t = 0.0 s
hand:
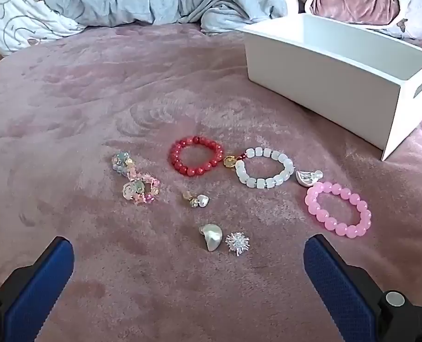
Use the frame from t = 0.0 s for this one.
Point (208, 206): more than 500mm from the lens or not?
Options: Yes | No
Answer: No
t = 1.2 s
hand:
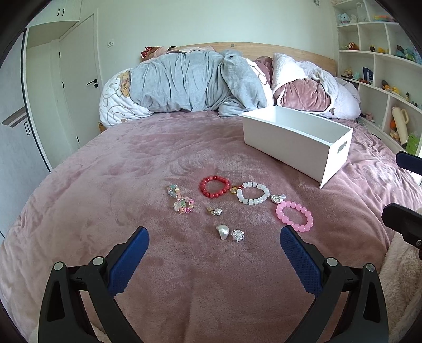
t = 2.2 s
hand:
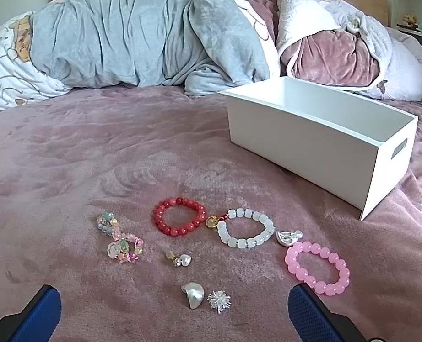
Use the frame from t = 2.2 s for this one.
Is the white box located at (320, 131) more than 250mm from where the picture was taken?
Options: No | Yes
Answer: Yes
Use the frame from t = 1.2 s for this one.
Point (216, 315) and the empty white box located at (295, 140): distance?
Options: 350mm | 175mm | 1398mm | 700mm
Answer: 350mm
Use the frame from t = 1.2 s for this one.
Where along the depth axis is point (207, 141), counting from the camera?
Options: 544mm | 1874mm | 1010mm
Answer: 544mm
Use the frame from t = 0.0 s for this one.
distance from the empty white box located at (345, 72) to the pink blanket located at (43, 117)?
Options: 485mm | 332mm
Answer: 485mm
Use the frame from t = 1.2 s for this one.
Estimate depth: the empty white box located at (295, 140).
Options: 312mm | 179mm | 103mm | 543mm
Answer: 312mm
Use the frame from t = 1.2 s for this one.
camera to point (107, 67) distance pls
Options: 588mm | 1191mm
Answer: 1191mm
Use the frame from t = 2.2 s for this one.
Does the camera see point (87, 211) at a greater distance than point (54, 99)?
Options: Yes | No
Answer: No
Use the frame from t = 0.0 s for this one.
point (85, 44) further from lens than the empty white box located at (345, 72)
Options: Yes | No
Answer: Yes
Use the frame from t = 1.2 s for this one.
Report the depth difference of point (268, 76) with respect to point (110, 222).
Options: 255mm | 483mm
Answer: 483mm
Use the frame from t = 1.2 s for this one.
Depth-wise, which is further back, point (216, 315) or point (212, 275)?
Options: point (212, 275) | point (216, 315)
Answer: point (212, 275)
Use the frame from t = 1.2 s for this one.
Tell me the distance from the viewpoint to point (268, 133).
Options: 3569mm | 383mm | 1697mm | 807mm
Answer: 383mm
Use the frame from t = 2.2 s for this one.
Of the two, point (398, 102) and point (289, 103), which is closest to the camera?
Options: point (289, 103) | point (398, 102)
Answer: point (289, 103)
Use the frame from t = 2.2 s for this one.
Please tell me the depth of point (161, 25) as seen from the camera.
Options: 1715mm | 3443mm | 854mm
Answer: 854mm
